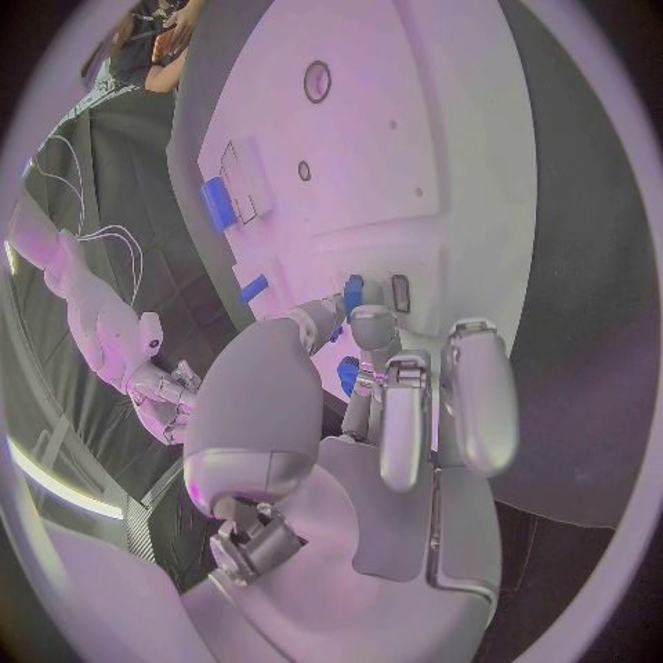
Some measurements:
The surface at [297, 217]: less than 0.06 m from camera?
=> No
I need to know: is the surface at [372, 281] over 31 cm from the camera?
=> No
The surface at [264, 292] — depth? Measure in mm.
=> About 261 mm
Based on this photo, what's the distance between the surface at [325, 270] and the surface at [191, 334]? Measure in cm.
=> About 112.1 cm
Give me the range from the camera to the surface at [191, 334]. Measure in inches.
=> About 36.0 in
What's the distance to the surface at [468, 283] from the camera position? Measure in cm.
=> About 8.9 cm
